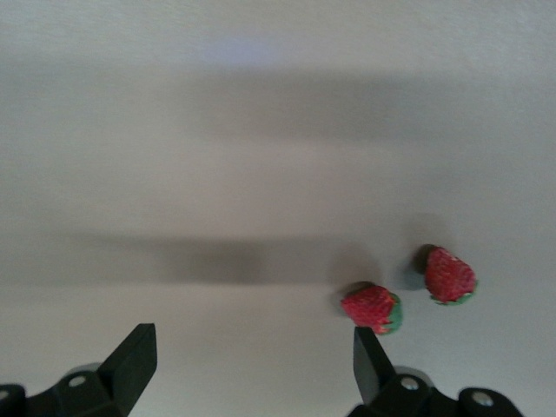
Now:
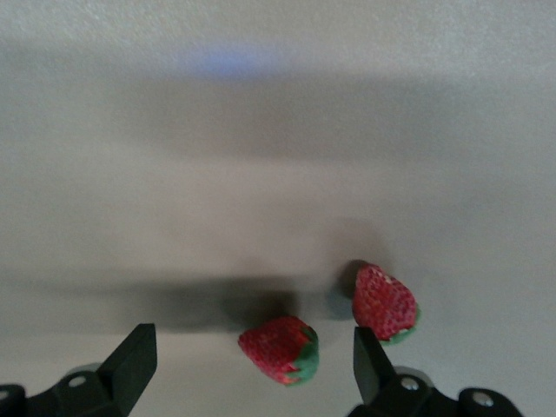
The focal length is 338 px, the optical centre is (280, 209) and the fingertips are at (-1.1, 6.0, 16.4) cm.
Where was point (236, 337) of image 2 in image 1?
[336, 302]
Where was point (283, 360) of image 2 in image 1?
[379, 316]
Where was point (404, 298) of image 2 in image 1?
[466, 271]
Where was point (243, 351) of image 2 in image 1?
[346, 310]
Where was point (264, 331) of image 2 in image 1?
[362, 296]
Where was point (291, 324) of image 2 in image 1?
[382, 292]
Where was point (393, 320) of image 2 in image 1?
[459, 286]
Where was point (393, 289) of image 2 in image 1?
[458, 265]
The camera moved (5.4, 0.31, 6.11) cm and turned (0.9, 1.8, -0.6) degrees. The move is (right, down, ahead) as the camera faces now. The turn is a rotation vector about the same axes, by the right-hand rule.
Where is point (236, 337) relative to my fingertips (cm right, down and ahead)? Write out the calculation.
Same point in image 1: (336, 302)
Lens distortion: small
Without the rotation = (336, 302) rotated by (-0.9, -1.8, 0.6) degrees = (324, 308)
Disparity in x = 324 − 236 = 88 px
Pixels from centre = 324 − 280 = 44 px
Depth = (focal length × move right − pixels from centre × move ahead) / disparity = (338 × 5.4 − 44 × 6.11) / 88 = (1825.2 − 268.84) / 88 = 1556.36 / 88 = 17.7 cm
Right of the camera = (x − centre x) × depth / focal length = (236 − 280) × 17.7 / 338 = -2.3 cm
Down from the camera = (y − centre y) × depth / focal length = (337 − 209) × 17.7 / 338 = 6.7 cm
From the fingertips = (right, down, depth) − fingertips = (-2.3, 6.7, 17.7) − (-1.1, 6.0, 16.4) = (-1.2, 0.7, 1.3) cm
Is that point where the fingertips would close? maybe
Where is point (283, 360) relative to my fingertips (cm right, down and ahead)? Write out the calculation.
Same point in image 1: (379, 316)
Lens distortion: small
Without the rotation = (379, 316) rotated by (-0.9, -1.8, 0.6) degrees = (367, 322)
Disparity in x = 367 − 283 = 84 px
Pixels from centre = 367 − 280 = 87 px
Depth = (focal length × move right − pixels from centre × move ahead) / disparity = (338 × 5.4 − 87 × 6.11) / 84 = (1825.2 − 531.57) / 84 = 1293.63 / 84 = 15.4 cm
Right of the camera = (x − centre x) × depth / focal length = (283 − 280) × 15.4 / 338 = 0.1 cm
Down from the camera = (y − centre y) × depth / focal length = (360 − 209) × 15.4 / 338 = 6.9 cm
From the fingertips = (right, down, depth) − fingertips = (0.1, 6.9, 15.4) − (-1.1, 6.0, 16.4) = (1.2, 0.9, -1.0) cm
Is that point where the fingertips would close? yes
